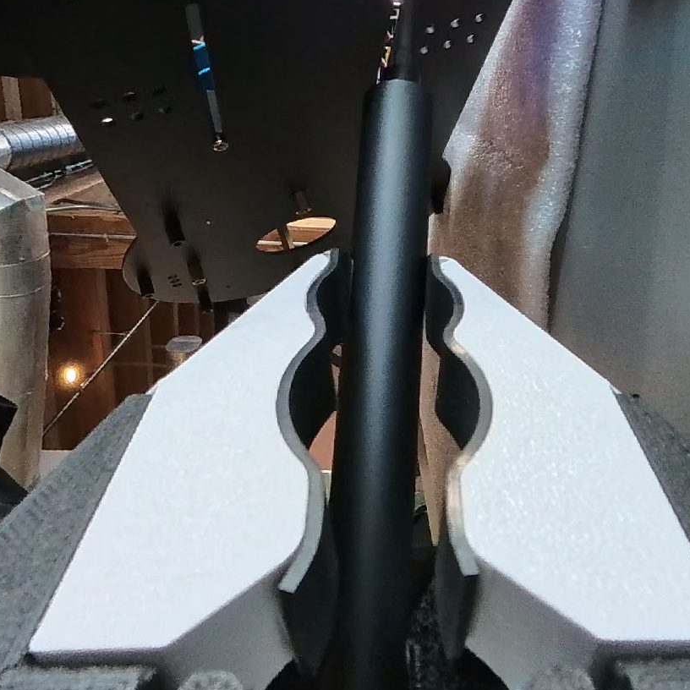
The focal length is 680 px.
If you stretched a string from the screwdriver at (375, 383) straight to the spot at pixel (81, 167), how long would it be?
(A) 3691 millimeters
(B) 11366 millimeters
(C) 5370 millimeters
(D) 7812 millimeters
C

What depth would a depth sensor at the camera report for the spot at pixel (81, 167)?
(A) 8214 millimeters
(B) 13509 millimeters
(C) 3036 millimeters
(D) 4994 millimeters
D

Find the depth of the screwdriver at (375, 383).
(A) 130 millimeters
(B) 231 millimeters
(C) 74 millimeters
A

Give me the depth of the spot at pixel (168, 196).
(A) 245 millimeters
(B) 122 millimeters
A

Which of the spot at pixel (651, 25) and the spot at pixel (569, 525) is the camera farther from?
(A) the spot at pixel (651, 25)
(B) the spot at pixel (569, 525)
A

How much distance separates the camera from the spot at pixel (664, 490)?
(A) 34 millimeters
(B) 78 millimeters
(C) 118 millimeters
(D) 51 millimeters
B

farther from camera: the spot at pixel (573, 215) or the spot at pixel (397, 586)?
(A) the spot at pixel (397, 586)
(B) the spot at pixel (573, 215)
B

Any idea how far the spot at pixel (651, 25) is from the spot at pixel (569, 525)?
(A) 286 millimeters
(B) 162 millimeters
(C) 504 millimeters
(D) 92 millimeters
D

